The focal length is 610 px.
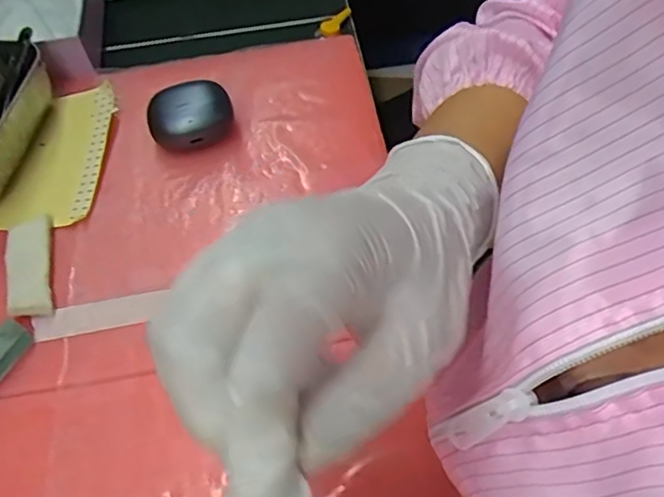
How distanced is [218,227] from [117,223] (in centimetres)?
6.5

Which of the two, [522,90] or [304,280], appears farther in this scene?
[522,90]

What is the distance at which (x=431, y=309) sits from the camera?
180mm

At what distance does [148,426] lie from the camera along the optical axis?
0.313 m

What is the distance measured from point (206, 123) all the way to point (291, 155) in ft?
0.197

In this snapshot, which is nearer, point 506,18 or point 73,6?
point 506,18

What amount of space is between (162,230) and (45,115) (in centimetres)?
14.2

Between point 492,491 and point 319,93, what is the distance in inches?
12.95

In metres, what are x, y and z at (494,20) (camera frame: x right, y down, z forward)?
(0.093, -0.130, 0.345)

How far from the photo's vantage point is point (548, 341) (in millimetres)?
187

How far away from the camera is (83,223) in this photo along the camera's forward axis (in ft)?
1.279

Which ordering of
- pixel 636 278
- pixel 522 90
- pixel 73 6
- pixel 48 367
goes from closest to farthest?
pixel 636 278 < pixel 522 90 < pixel 48 367 < pixel 73 6

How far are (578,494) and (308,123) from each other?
314mm

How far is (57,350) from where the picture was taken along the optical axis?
341mm

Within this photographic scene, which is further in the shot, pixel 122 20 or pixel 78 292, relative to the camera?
pixel 122 20

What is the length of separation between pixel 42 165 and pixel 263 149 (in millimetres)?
150

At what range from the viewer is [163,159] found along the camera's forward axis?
0.418 metres

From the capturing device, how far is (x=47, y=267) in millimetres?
365

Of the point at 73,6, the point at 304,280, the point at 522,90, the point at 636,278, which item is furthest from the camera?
the point at 73,6

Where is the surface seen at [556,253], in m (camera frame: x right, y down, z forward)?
(0.071, 0.002, 0.193)

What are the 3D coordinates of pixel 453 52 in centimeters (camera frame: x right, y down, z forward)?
(6.4, -10.3, 31.9)

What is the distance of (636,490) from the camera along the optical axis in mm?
163

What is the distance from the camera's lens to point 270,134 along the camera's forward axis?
0.428 meters
